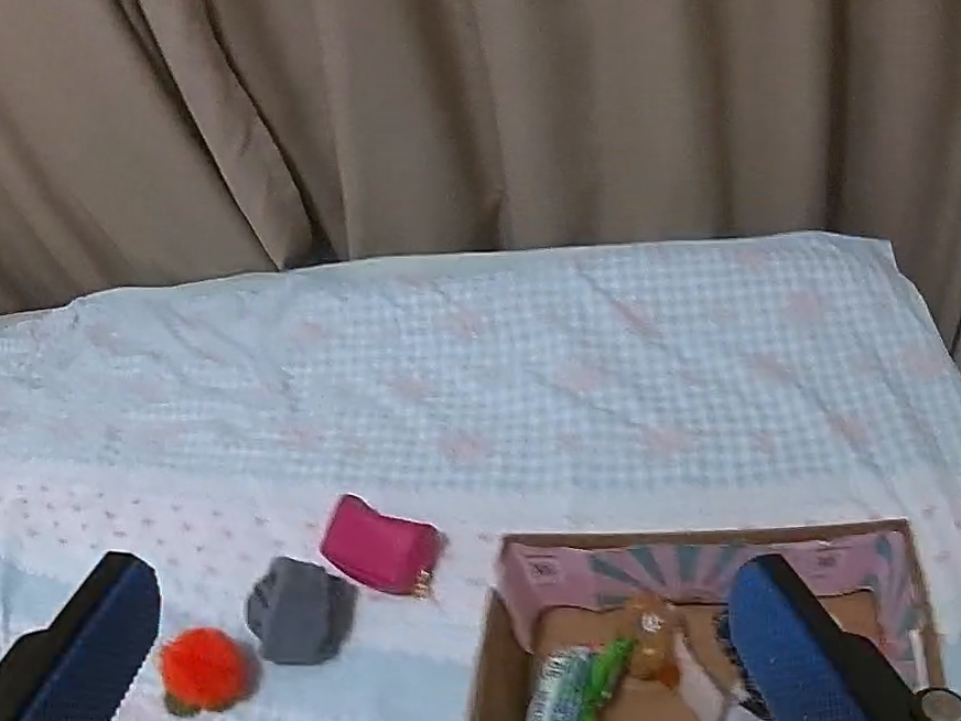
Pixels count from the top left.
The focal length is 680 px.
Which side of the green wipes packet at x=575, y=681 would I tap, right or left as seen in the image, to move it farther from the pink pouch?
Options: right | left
left
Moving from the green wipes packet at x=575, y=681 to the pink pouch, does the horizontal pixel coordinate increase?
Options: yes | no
no
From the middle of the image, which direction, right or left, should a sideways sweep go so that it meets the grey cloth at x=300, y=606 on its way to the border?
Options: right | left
left
